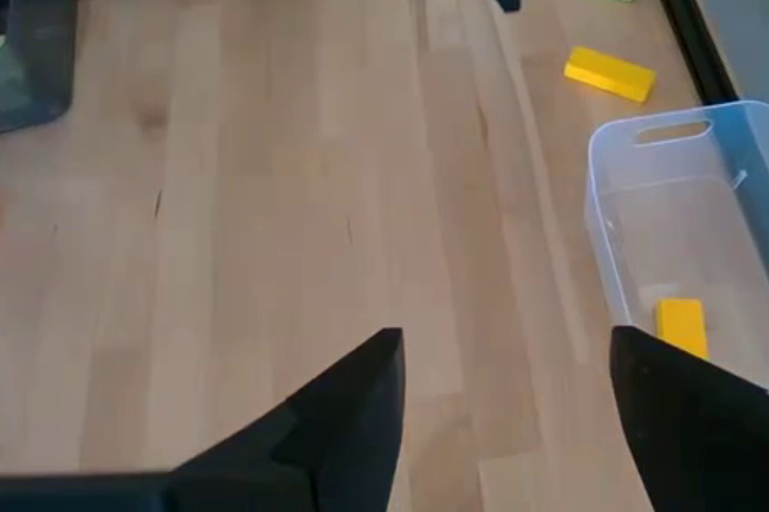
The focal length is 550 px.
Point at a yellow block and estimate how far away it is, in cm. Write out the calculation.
Pixel: (603, 71)
Edges: (569, 59), (650, 88)
Span in pixels = sqrt((650 - 569)**2 + (88 - 59)**2) = 86 px
Actual span ~ 7.4 cm
Depth = focal length * actual span / span in pixels = 550 * 7.4 / 86 = 47.3 cm
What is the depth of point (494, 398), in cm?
38.9
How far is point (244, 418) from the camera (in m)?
0.394
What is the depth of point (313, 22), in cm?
53.4
